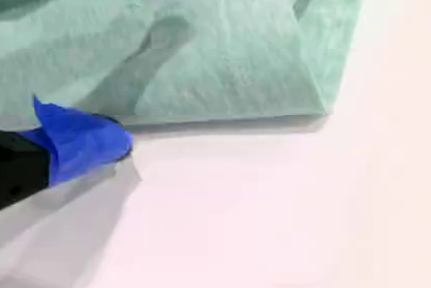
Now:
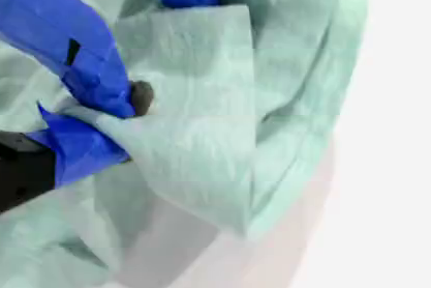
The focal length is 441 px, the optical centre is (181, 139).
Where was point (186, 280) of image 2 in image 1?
[72, 210]
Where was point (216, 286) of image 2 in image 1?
[103, 215]
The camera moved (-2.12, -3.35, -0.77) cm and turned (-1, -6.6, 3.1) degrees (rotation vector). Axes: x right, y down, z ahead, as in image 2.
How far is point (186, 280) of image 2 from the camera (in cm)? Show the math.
Match in image 1: (72, 210)
Lens distortion: too large to triangulate
Depth ≈ 17.4 cm
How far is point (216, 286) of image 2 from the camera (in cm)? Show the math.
Match in image 1: (103, 215)
Lens distortion: too large to triangulate
Depth ≈ 17.0 cm
